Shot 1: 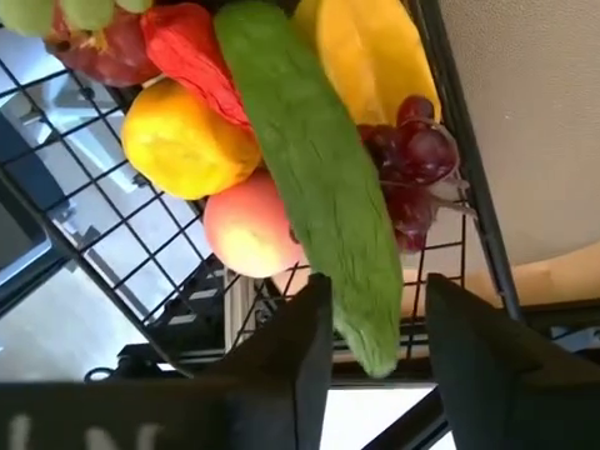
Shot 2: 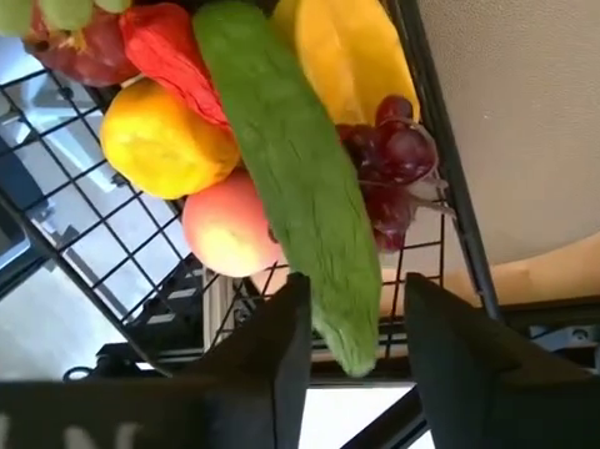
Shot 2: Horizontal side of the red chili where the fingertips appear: right
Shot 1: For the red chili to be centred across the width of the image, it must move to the right.
